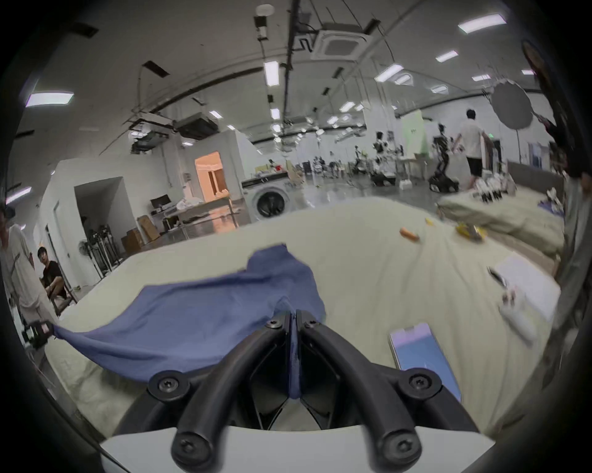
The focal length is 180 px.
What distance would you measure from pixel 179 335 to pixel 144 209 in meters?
6.524

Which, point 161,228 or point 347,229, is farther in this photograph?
point 161,228

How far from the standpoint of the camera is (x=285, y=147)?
761.6 centimetres

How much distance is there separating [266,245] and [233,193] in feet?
22.233

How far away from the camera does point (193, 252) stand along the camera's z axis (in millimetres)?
817

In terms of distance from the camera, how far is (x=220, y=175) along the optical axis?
262.14 inches

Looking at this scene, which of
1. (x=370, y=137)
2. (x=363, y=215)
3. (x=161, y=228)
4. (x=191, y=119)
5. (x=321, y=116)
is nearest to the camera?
(x=363, y=215)

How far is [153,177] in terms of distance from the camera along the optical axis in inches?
189.79

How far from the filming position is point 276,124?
747.1cm

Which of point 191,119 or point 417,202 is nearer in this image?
point 417,202

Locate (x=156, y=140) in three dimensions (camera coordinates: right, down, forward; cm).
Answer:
(-504.3, -349.7, 435.3)

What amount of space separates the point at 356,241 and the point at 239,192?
6.918 m

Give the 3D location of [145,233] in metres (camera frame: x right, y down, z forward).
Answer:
(-4.842, -0.106, 4.260)

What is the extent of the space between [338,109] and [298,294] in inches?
385.98

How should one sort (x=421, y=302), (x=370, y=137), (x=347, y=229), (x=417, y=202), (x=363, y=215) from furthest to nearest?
(x=370, y=137) > (x=417, y=202) > (x=363, y=215) > (x=347, y=229) > (x=421, y=302)

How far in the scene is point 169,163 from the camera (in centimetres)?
527.9

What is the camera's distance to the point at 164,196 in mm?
5036

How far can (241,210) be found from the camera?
521.3cm

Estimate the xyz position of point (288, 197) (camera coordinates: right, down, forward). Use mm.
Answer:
(-101, -488, 2133)

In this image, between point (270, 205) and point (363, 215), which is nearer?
point (363, 215)

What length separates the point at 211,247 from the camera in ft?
2.739

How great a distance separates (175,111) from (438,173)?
8930 mm

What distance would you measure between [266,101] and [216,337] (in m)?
9.638
